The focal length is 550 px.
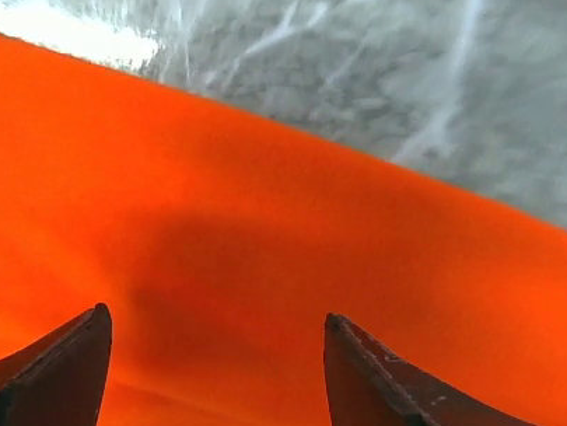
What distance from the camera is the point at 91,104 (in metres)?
0.157

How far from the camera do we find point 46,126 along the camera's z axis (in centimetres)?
15.6

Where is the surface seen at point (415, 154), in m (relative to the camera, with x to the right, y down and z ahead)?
(0.041, -0.018, 0.179)

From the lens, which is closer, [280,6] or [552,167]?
[280,6]

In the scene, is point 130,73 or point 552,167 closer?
point 130,73

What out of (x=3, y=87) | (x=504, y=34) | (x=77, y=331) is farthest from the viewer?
(x=504, y=34)

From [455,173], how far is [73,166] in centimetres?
11.9

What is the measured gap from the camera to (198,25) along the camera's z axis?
16.0 cm

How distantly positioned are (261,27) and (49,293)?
0.337 feet

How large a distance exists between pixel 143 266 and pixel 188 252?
0.048ft

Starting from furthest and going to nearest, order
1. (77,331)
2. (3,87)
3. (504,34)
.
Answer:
(504,34) → (3,87) → (77,331)

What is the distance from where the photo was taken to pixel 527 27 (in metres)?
0.176

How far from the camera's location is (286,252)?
17.5cm

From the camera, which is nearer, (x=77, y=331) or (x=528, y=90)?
(x=77, y=331)

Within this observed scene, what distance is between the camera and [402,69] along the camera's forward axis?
172mm

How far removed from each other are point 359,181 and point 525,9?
0.231 ft

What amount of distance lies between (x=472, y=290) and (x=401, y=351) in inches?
1.23

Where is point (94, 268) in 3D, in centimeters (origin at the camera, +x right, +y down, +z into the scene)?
(-5.9, 1.7, 16.6)

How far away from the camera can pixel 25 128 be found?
15.5 centimetres

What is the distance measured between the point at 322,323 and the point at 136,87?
0.310 ft

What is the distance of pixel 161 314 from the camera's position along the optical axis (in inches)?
6.77

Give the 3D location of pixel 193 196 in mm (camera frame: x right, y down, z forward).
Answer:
(-27, -5, 166)

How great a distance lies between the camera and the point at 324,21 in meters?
0.166
